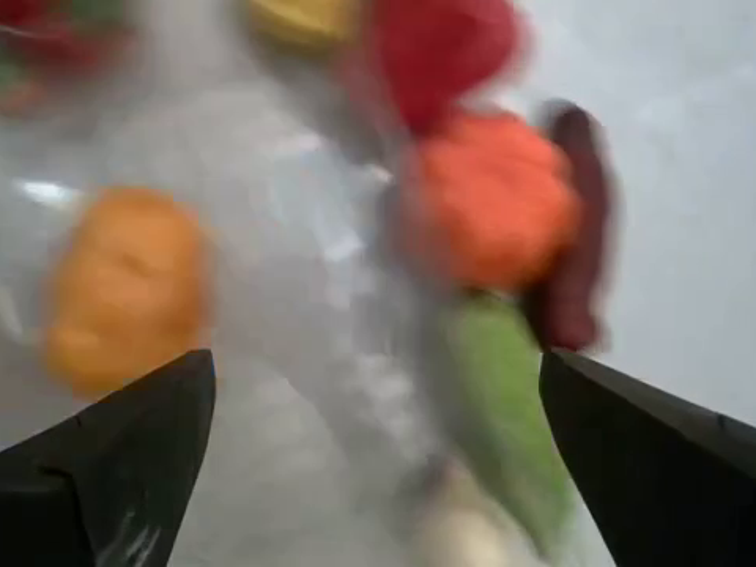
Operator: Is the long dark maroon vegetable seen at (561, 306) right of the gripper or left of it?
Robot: right
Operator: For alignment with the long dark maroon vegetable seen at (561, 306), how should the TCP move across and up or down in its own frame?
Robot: It's 9.9 cm to the right and 3.7 cm down in the gripper's frame.
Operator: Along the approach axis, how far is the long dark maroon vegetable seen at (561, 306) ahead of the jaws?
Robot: 12.6 cm in the pointing direction.
